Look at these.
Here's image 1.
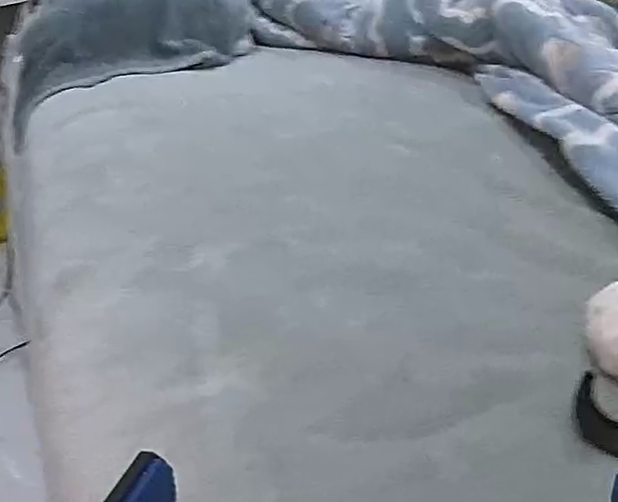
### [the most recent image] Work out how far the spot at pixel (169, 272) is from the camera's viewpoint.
0.369 m

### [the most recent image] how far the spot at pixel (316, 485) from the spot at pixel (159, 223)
0.257 m

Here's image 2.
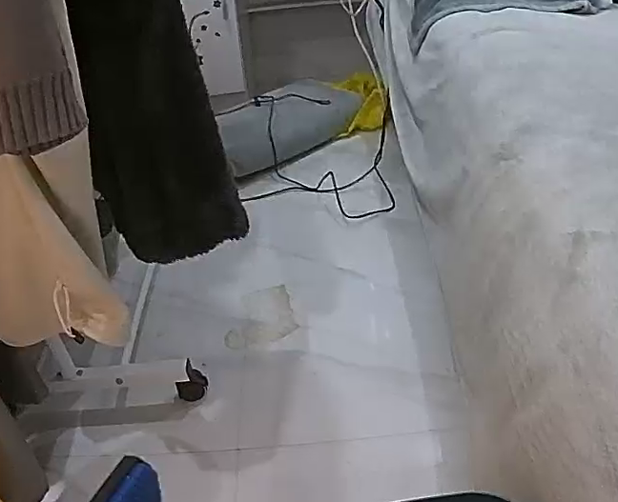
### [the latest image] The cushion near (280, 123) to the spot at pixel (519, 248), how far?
1.070 m

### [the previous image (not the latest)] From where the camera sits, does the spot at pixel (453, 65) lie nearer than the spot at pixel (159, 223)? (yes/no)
no

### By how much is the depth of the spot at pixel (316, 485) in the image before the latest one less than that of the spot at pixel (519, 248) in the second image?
0.262 m

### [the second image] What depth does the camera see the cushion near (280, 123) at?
1.474 m

